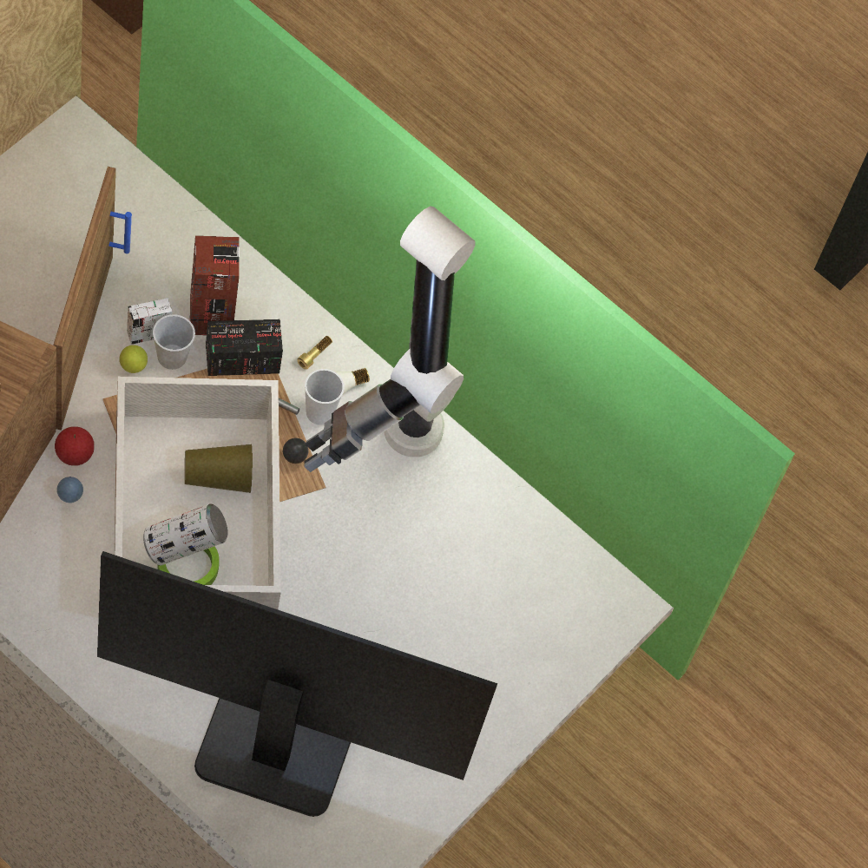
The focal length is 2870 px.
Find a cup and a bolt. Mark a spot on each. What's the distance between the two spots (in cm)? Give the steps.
Cup: at (173, 340), depth ≈ 481.8 cm
Bolt: at (313, 353), depth ≈ 483.3 cm
Offset across the image ≈ 23.7 cm
Depth offset = 483.3 - 481.8 = 1.5 cm
Distance = √(offset across the image² + depth offset²) = √(23.7² + 1.5²) = 23.7 cm
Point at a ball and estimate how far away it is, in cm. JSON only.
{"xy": [133, 358], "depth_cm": 475.9}
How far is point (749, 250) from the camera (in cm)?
577.6
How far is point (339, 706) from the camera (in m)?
4.278
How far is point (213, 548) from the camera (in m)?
4.634
